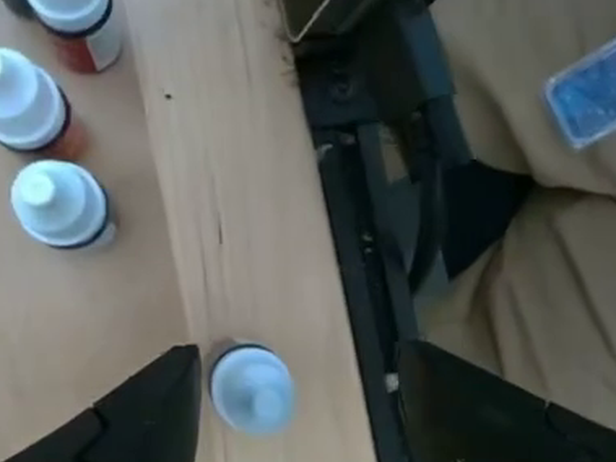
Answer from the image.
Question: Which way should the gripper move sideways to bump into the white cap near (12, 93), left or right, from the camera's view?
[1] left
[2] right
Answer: [1] left

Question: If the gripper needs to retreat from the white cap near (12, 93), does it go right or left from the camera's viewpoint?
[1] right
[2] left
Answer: [1] right

